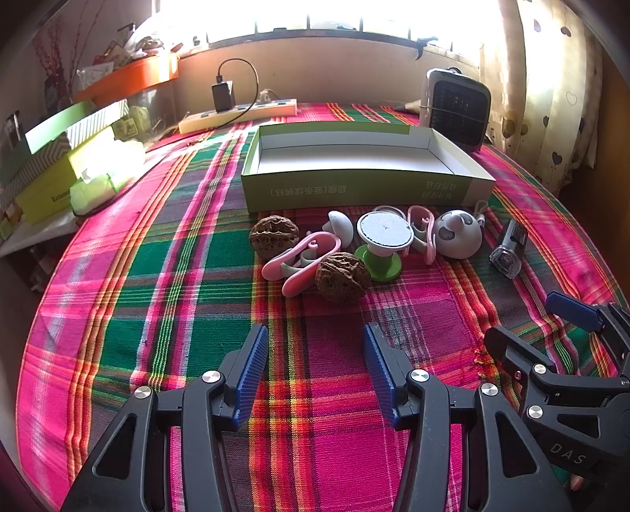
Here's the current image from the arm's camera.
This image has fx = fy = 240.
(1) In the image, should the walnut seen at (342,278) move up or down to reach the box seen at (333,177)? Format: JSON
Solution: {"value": "up"}
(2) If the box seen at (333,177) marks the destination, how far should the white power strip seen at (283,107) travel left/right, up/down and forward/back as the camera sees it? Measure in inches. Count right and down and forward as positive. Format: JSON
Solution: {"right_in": 3.0, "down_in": 9.6, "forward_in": -8.8}
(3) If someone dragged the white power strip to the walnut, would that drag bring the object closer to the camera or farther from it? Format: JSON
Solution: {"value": "closer"}
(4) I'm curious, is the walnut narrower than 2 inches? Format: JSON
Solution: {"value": true}
